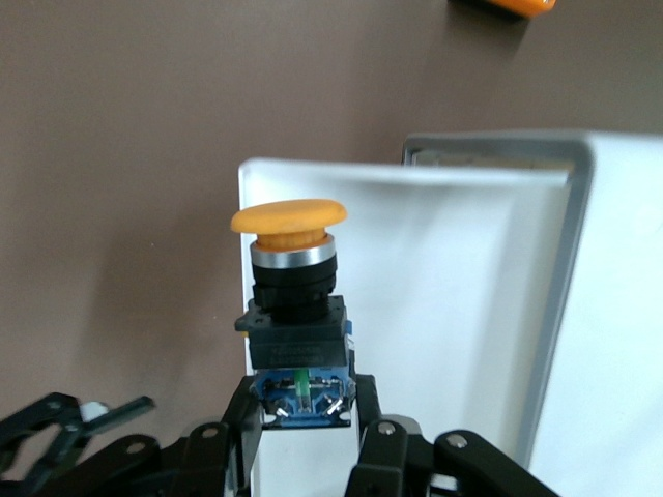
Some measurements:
yellow button pixel: <291, 281>
camera-to-pixel <589, 413> distance: 0.245 m
